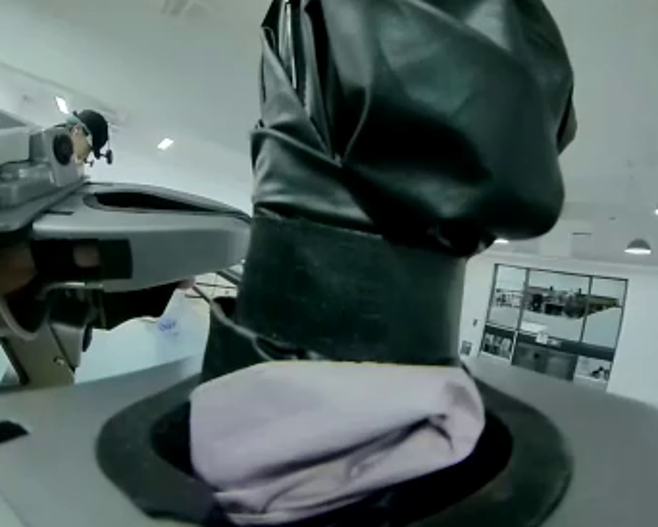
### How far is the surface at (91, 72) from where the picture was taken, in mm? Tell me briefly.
Along the camera's viewing axis, the surface at (91, 72) is 2342 mm out.

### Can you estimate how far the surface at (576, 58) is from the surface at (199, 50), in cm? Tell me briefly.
The estimated distance from the surface at (576, 58) to the surface at (199, 50) is 424.2 cm.

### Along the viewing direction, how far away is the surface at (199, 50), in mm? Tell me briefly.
The camera is separated from the surface at (199, 50) by 2721 mm.

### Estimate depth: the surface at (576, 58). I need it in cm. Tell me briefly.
From where the picture was taken, the surface at (576, 58) is about 188.7 cm away.

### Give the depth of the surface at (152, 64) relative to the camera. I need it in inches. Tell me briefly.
The camera sees the surface at (152, 64) at a depth of 102.7 in.

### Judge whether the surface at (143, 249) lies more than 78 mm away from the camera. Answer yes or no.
Yes.

